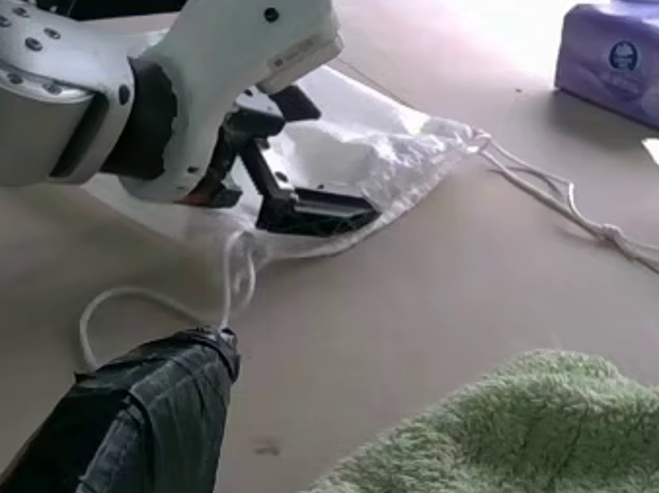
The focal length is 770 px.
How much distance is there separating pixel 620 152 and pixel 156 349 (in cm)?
41.7

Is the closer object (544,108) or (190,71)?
(190,71)

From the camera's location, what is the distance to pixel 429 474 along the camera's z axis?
20.1 centimetres

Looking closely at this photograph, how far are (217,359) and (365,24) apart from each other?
0.639m

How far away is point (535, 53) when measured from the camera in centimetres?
62.8

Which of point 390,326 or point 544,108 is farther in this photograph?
point 544,108

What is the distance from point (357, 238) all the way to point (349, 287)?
1.63 inches

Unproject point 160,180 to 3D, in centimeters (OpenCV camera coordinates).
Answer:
(-6.5, -2.6, 31.0)

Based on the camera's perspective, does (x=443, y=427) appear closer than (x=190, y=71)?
Yes

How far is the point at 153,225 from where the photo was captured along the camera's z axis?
375mm

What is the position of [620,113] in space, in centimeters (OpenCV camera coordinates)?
(19.9, -9.1, 51.1)

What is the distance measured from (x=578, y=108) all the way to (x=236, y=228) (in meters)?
0.278

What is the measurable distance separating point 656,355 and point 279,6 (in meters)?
0.193

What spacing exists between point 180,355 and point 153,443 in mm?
18

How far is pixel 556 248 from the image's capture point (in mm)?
353

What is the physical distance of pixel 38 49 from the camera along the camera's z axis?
0.273 meters

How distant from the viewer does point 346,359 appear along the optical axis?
11.14 inches

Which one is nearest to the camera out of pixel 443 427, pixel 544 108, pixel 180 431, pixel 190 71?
pixel 180 431

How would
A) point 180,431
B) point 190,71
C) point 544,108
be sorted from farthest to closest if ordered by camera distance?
point 544,108
point 190,71
point 180,431

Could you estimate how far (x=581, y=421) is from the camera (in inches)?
7.94

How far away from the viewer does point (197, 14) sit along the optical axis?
11.85 inches

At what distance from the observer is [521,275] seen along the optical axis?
0.333m

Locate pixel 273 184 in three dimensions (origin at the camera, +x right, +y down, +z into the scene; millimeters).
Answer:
(-24, -27, 342)
